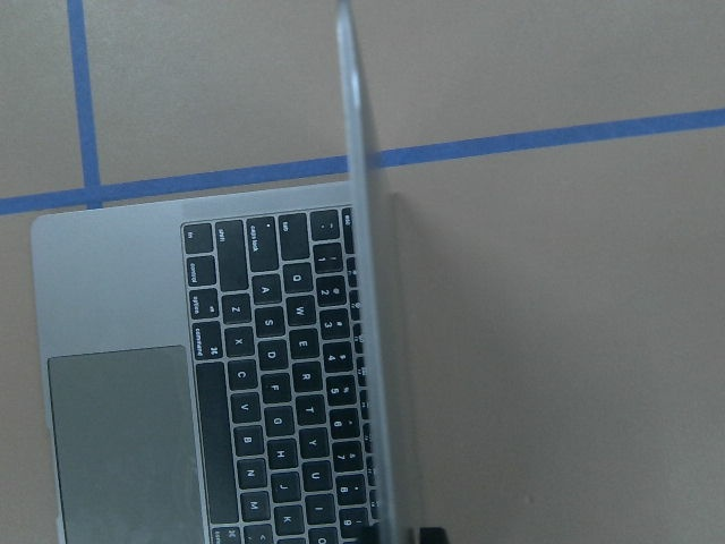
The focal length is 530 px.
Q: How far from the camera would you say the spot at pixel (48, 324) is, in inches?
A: 12.6 inches
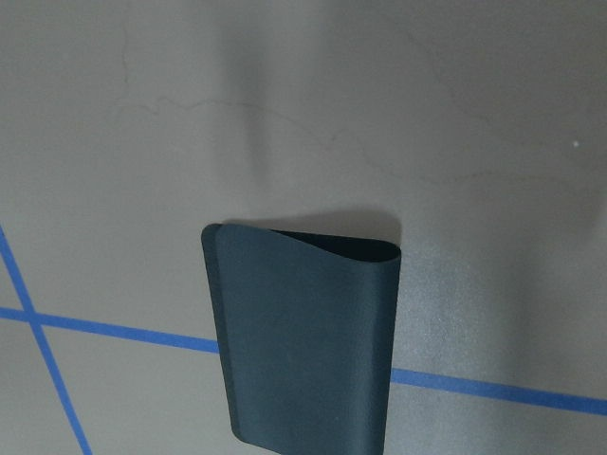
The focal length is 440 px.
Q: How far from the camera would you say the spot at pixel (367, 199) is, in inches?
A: 7.5 inches
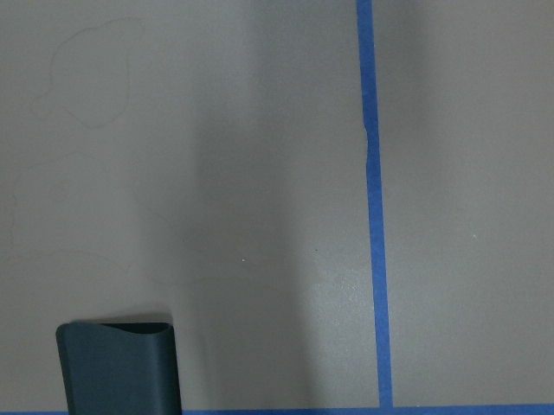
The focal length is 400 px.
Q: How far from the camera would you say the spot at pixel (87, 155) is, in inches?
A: 11.7 inches
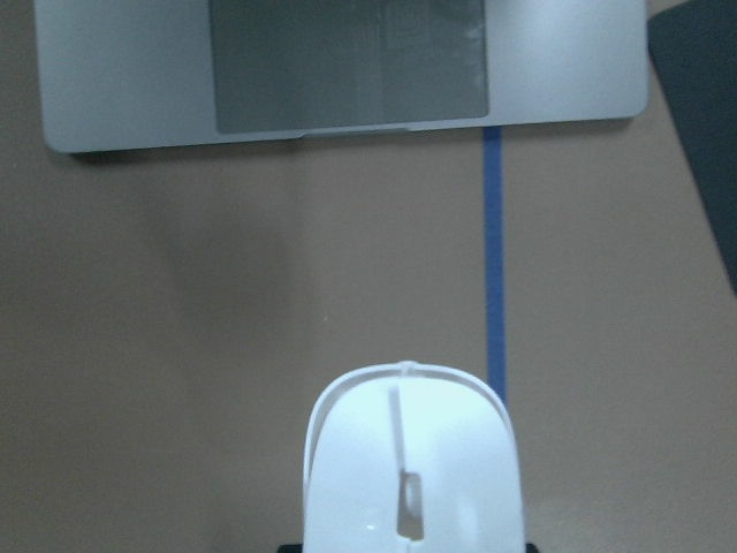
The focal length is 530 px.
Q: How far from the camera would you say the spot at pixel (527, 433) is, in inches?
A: 11.5 inches
